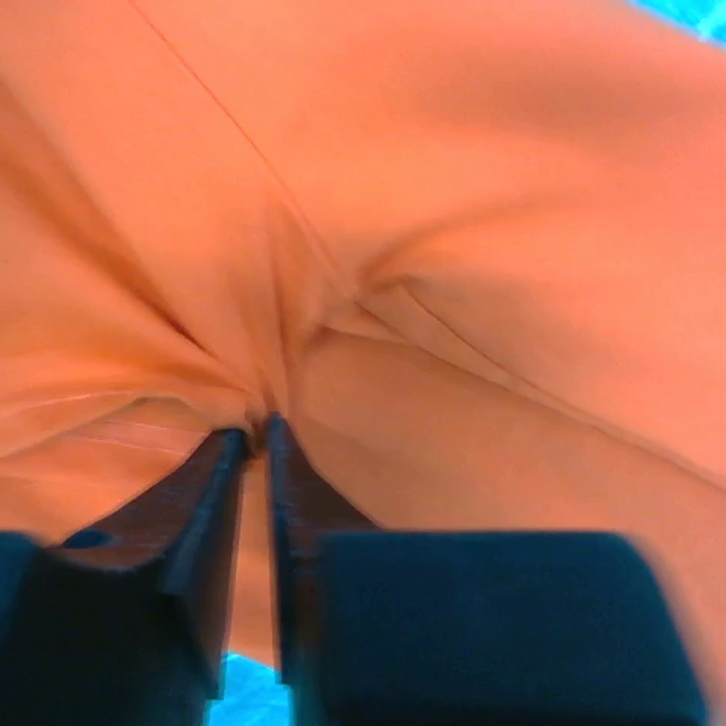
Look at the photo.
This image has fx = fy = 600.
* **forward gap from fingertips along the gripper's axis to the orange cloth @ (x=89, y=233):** 4.2 cm
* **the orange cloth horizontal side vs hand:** left
